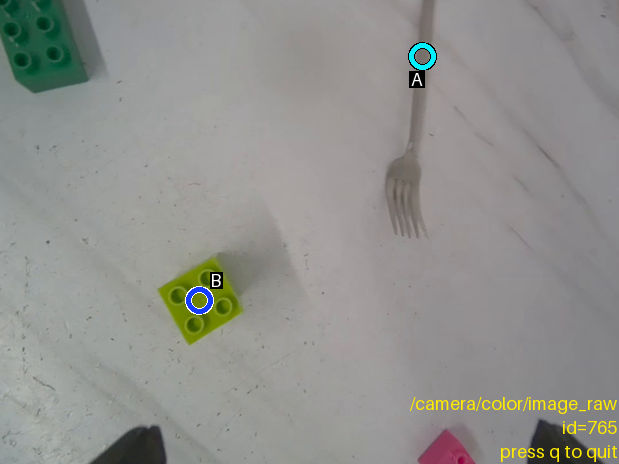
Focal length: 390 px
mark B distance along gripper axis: 114 millimetres.
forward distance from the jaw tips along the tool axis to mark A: 262 millimetres.
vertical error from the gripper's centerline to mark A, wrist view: 65 millimetres up.
